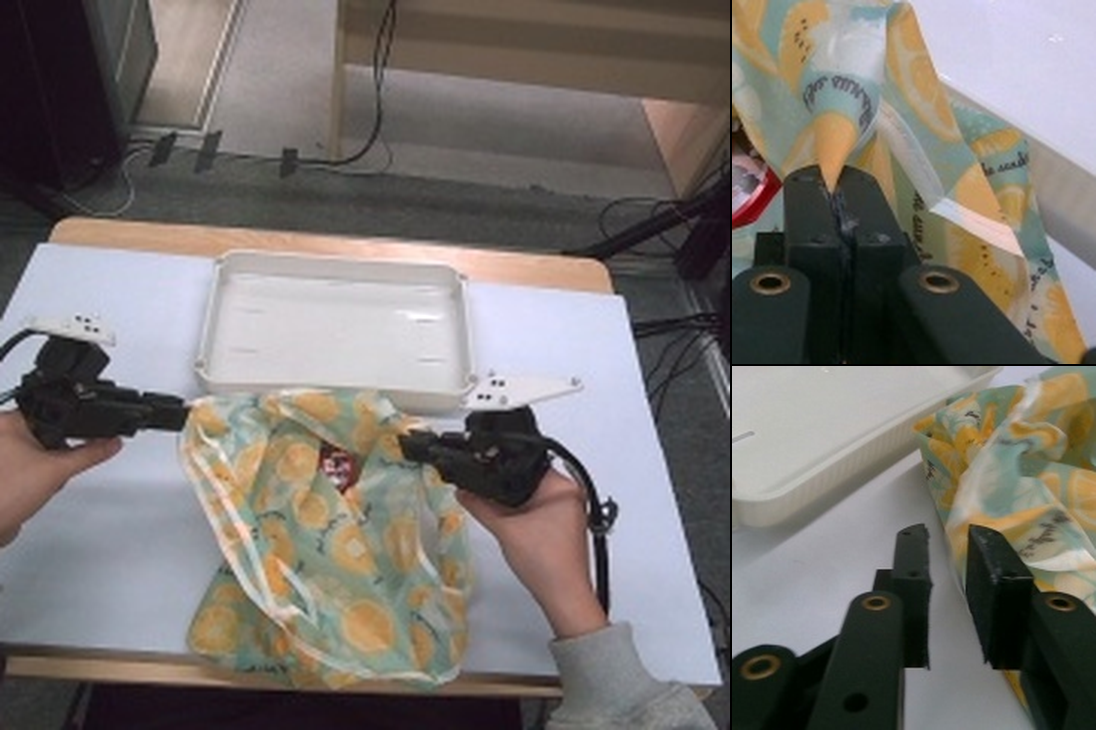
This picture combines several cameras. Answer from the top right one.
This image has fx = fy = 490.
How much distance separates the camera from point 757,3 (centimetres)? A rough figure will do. ~15 centimetres
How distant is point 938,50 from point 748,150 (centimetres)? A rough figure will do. ~18 centimetres
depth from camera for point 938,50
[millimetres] ~311 millimetres
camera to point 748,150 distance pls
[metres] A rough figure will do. ~0.16 metres
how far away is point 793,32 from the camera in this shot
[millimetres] ~140 millimetres
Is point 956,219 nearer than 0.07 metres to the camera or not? no
